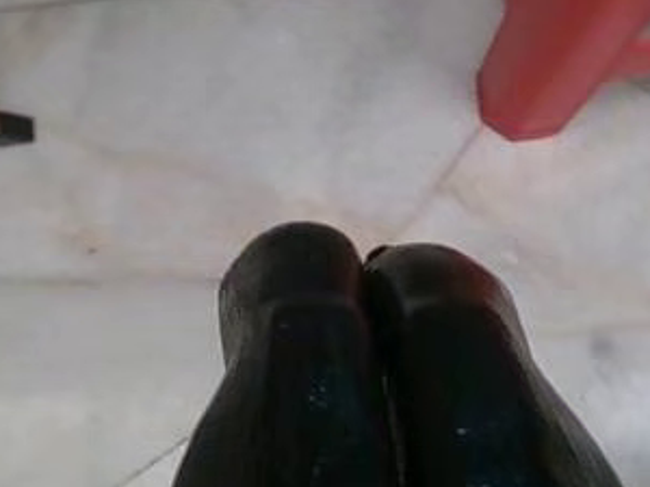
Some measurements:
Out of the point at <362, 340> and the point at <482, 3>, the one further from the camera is the point at <482, 3>.
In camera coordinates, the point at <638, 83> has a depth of 28 in.
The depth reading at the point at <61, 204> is 27 in.
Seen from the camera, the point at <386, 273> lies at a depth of 3 in.
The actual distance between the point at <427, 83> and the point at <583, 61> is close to 6 in.
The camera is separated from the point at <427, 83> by 28 in.
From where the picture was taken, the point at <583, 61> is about 23 in away.
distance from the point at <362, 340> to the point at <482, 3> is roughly 27 in
